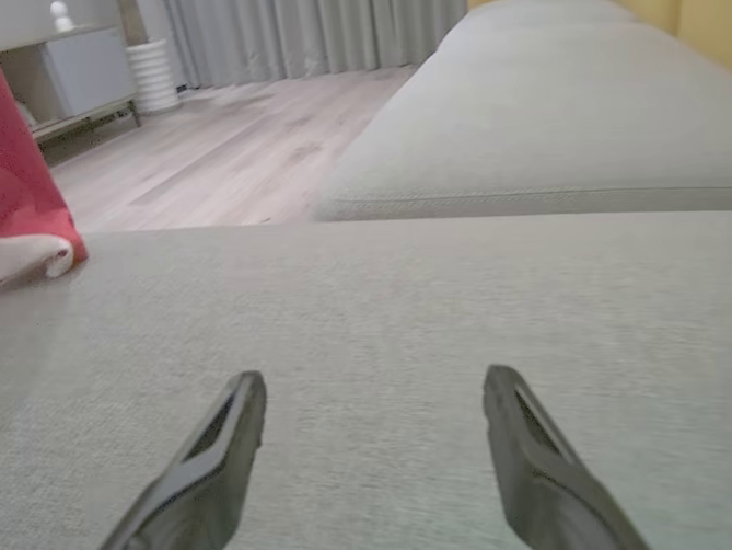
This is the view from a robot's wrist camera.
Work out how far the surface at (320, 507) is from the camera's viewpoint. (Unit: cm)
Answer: roughly 17.1 cm
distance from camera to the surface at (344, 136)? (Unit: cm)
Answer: roughly 225.5 cm
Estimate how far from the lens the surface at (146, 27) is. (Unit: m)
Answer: roughly 3.356 m
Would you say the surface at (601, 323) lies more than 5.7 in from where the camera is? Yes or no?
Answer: yes
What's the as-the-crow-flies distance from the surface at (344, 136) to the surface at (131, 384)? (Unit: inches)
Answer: roughly 82.5 in
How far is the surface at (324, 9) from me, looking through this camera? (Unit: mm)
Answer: roughly 3665 mm
